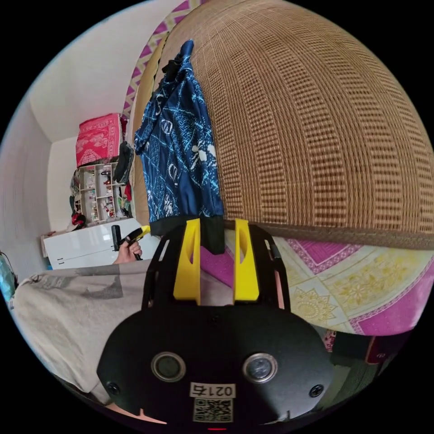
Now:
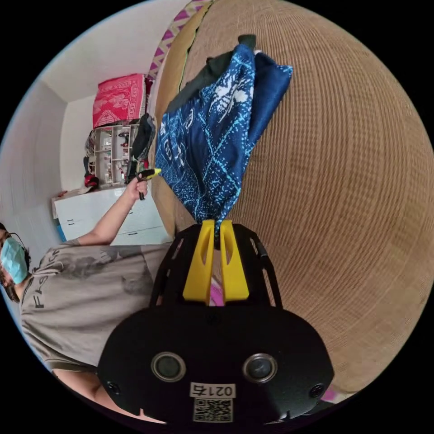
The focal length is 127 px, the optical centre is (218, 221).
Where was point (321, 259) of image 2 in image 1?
[240, 107]
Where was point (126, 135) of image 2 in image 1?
[108, 173]
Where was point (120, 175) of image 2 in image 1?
[105, 213]
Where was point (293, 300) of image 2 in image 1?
[249, 159]
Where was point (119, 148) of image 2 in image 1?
[102, 186]
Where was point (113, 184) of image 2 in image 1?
[100, 221]
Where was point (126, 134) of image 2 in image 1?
[108, 172]
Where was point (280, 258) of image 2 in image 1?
[219, 138]
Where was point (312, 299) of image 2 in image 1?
[260, 137]
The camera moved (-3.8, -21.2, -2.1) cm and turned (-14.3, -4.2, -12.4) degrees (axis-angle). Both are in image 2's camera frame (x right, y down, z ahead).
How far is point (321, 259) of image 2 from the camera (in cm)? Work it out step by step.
Match in image 1: (240, 107)
Lens distortion: too large to triangulate
Depth by eye ≈ 10.8 cm
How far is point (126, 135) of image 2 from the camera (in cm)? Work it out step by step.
Match in image 1: (108, 173)
Lens distortion: too large to triangulate
Depth by eye ≈ 165.0 cm
